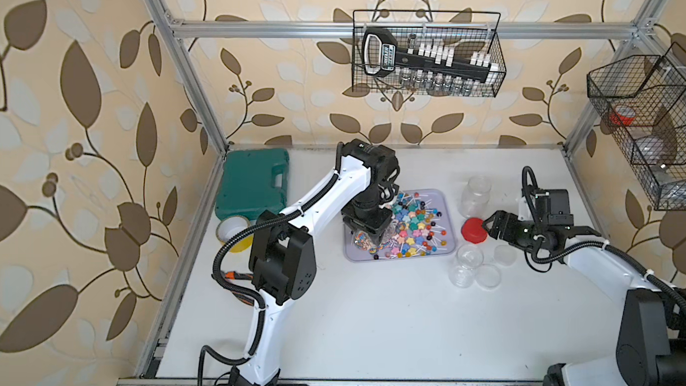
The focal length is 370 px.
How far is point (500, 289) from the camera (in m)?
0.916
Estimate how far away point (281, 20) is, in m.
0.930
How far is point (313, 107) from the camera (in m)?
1.142
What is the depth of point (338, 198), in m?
0.605
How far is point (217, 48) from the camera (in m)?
0.996
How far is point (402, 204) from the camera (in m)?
1.068
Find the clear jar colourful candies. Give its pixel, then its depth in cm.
(469, 257), 86.1 cm
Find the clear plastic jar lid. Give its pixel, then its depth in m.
(487, 275), 0.950 m
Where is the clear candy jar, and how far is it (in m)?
(475, 196), 0.975 m
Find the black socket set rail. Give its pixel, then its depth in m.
(381, 52), 0.867 m
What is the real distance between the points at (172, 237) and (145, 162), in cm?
22.6
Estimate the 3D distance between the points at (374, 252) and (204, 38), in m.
0.725
